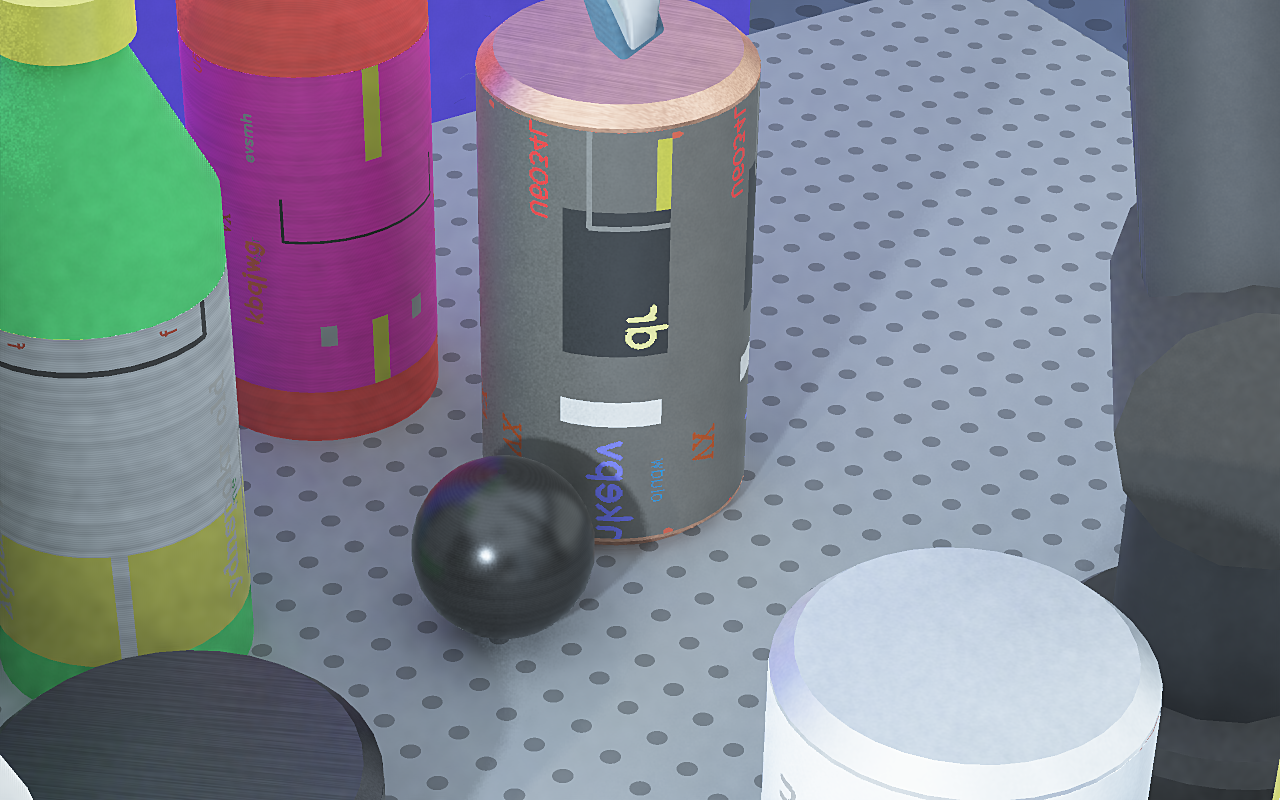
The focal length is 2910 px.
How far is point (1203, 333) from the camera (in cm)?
54.6
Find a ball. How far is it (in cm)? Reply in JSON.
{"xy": [503, 547], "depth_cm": 65.7}
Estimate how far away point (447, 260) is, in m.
0.826
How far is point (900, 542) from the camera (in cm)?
71.8
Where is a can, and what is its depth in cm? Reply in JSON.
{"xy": [619, 259], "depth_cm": 66.5}
